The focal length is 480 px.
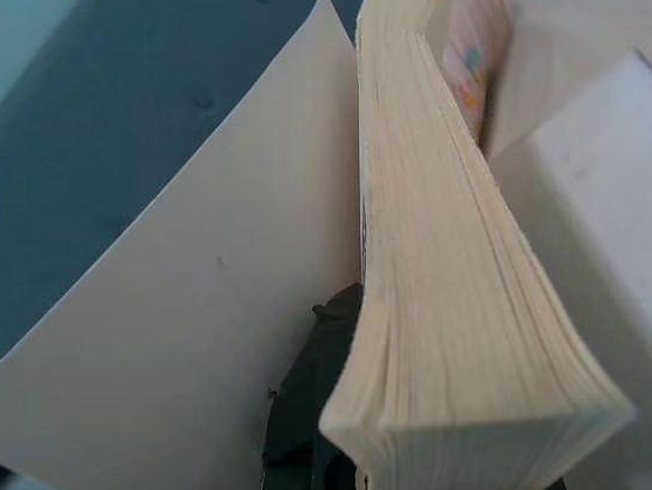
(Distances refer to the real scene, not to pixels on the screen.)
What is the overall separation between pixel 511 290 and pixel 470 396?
0.047ft

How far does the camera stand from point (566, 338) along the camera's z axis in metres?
0.06

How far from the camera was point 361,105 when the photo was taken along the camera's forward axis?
86mm

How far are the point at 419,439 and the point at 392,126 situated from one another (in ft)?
0.16

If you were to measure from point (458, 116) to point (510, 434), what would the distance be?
0.05 m

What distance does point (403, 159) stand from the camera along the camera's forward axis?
7.4 centimetres

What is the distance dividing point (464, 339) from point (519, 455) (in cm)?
1.4

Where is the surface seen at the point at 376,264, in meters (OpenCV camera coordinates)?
(0.007, 0.003, 0.064)

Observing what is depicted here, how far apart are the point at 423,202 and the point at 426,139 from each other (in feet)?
0.04

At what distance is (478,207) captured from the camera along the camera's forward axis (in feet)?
0.21

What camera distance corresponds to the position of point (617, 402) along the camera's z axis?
0.05 metres

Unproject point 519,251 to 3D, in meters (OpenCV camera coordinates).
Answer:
(0.025, 0.001, 0.061)

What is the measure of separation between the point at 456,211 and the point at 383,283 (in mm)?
15

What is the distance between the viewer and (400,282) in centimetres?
6.2

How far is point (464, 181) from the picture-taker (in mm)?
68

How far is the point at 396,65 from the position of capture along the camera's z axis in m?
0.09

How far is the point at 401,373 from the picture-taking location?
0.06 m

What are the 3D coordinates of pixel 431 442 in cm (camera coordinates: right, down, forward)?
(1.2, 2.3, 5.4)
